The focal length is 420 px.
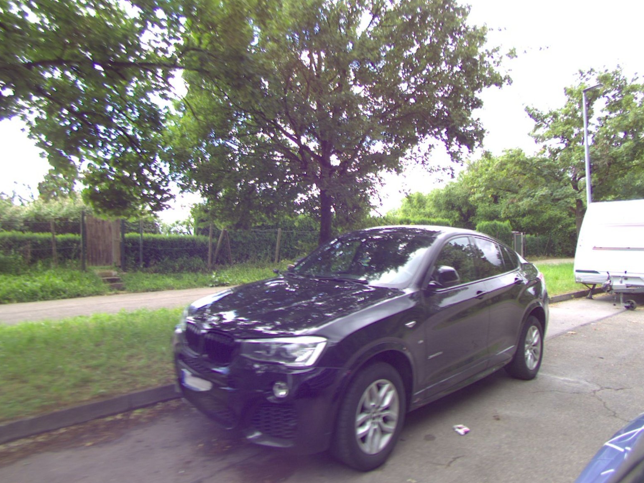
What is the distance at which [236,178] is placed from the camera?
245 inches

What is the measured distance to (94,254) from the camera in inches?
471

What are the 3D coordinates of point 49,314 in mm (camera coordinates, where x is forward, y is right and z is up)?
(7981, -5527, -1422)

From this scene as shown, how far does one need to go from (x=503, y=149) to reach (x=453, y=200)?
19325mm

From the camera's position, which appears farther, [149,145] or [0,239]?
[0,239]

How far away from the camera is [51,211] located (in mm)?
12894

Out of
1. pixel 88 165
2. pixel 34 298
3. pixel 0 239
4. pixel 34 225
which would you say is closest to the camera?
pixel 88 165

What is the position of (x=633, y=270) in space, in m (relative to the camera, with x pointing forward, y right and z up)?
(10.19, 7.08, -0.63)

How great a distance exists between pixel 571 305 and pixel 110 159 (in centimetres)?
998

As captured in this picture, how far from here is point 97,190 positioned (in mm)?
7067

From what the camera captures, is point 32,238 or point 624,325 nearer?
point 624,325

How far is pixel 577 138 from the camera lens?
17251 millimetres

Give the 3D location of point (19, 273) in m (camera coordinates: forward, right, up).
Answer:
(10.58, -8.20, -0.84)

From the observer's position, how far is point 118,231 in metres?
12.4

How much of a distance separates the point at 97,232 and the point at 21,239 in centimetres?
195

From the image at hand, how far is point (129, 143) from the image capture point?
7110mm

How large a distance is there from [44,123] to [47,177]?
9.96 m

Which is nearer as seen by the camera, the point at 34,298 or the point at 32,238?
the point at 34,298

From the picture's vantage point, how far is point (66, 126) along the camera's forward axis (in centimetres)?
650

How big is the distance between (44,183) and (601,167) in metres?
22.5

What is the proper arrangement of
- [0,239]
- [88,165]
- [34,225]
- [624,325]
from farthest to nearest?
[34,225] > [0,239] > [624,325] > [88,165]

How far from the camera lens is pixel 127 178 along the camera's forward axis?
7.23 m

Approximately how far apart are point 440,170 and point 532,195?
10.5m
